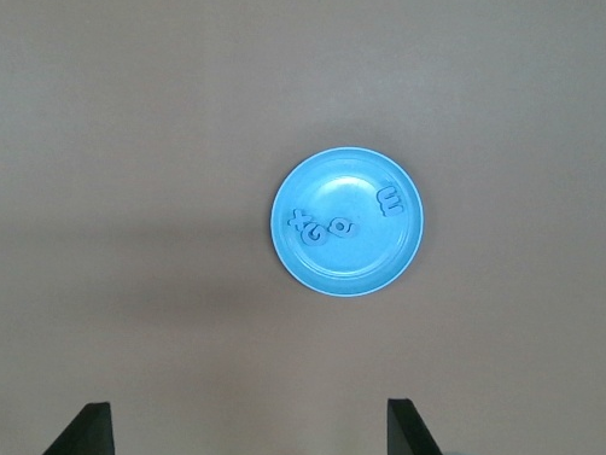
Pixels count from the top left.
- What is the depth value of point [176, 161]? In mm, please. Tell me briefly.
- It's 620 mm away.
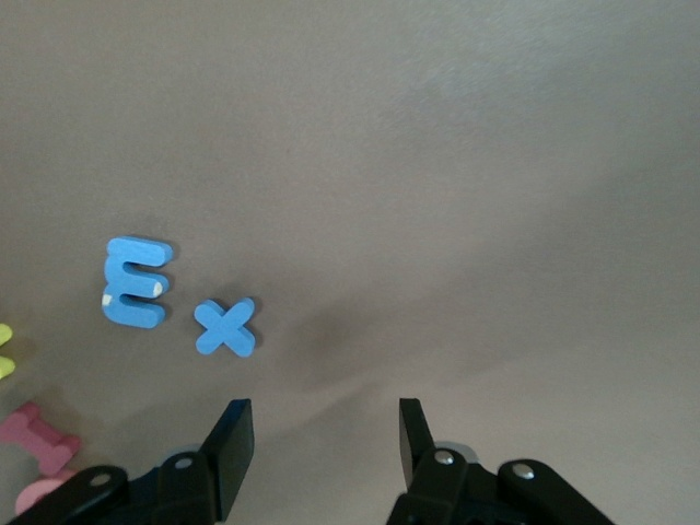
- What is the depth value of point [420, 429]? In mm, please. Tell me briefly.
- It's 132 mm away.
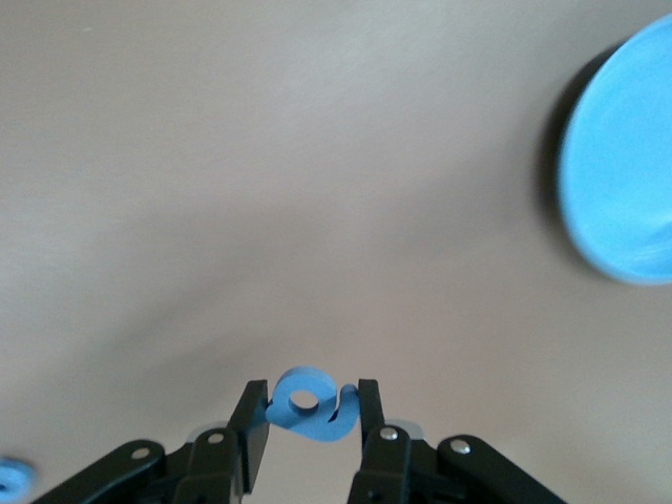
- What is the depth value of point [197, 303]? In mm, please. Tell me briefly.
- It's 298 mm away.
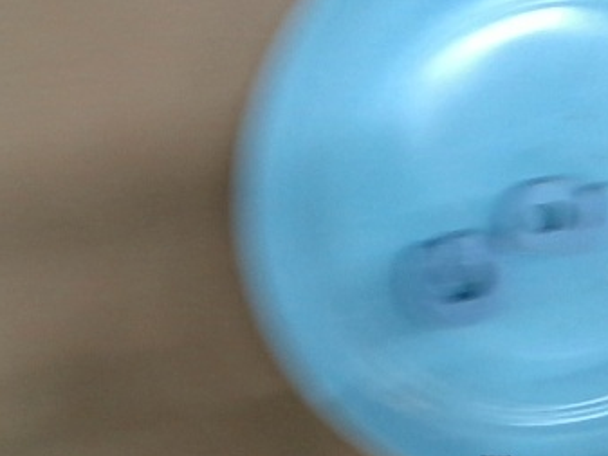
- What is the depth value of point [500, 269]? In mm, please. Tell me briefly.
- It's 222 mm away.
